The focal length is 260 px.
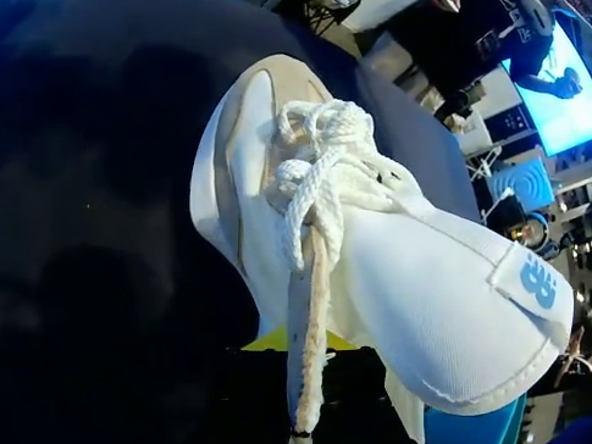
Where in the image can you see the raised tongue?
(499,316)

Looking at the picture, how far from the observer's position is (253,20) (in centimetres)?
28.4

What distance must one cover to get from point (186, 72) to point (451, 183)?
588 mm

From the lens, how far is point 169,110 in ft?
0.607

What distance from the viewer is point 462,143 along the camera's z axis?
11.408ft

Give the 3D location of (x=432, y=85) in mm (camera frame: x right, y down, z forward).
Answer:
(496, -500, 752)

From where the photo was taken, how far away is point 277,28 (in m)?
0.310

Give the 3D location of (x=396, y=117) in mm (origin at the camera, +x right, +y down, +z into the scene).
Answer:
(192, -202, 443)

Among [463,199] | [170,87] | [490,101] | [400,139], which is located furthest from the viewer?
[490,101]

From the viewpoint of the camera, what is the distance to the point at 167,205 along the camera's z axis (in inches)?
6.64

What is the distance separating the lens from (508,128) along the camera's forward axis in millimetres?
3204

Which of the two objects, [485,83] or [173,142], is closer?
[173,142]

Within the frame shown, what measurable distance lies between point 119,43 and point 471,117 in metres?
4.700

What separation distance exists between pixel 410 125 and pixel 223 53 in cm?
40.5

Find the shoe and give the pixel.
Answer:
[402, 256]

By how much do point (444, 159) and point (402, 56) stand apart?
46.7 centimetres

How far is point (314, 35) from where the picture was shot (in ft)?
1.196

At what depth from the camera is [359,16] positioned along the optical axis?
2.280 meters

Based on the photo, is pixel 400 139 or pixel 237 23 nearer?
pixel 237 23
